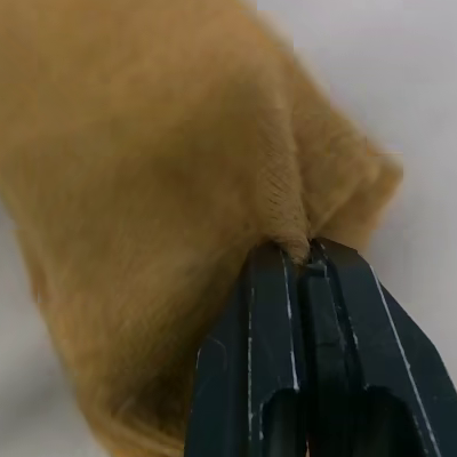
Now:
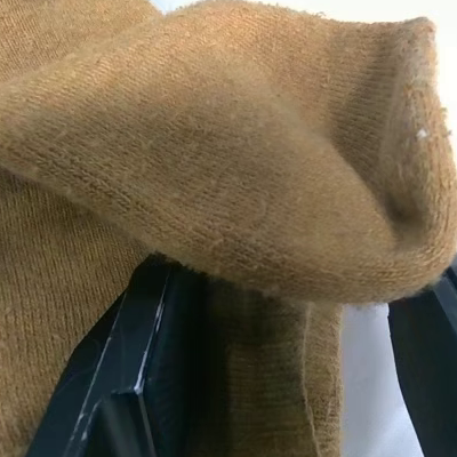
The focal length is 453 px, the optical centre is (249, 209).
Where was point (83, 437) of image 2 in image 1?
on the gripper
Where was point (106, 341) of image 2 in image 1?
on the gripper
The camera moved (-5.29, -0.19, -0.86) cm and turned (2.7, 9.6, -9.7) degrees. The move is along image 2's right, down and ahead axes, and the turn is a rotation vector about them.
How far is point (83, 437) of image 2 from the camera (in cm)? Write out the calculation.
Match in image 1: it moves with the camera, so can't triangulate
Estimated depth ≈ 5.5 cm
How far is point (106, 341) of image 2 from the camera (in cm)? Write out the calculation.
Match in image 1: it moves with the camera, so can't triangulate
Estimated depth ≈ 6.3 cm
